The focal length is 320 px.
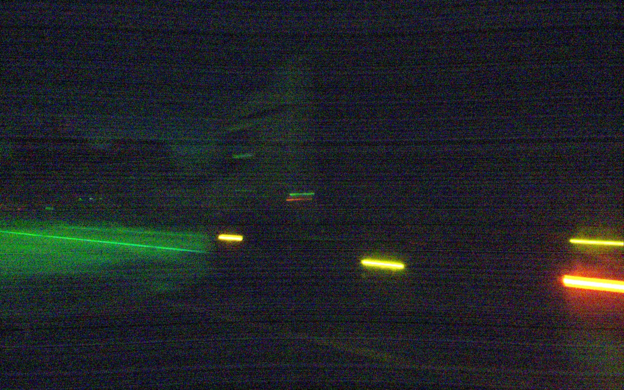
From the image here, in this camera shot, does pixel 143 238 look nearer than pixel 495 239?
No

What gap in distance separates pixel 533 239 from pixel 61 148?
40.7 metres

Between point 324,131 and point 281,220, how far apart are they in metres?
1.48

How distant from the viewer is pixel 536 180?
321cm

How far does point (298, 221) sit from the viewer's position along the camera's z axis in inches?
191

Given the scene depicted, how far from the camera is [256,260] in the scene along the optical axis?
5.53 m

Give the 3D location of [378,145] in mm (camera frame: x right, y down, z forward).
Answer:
(916, -739, 4413)

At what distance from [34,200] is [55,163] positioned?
4.52 meters

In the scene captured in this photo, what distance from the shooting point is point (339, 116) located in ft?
15.3

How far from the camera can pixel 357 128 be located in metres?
4.99

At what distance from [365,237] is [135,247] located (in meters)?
9.05

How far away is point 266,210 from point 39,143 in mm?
38746

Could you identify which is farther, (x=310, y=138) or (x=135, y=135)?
(x=135, y=135)

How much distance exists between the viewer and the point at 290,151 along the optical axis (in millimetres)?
5388

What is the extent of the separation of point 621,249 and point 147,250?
11030 mm

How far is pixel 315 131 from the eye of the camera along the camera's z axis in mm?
4839

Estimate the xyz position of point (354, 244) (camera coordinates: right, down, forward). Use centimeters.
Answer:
(58, 58, 440)

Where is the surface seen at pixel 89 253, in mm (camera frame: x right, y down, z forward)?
(-6619, 1500, 9465)

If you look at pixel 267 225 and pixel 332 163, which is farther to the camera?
pixel 267 225

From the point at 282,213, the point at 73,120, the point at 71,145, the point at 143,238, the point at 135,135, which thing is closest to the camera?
the point at 282,213

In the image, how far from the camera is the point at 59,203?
25.4 meters

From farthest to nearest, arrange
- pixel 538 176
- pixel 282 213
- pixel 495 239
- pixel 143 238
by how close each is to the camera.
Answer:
pixel 143 238
pixel 282 213
pixel 495 239
pixel 538 176

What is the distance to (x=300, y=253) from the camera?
16.1 ft
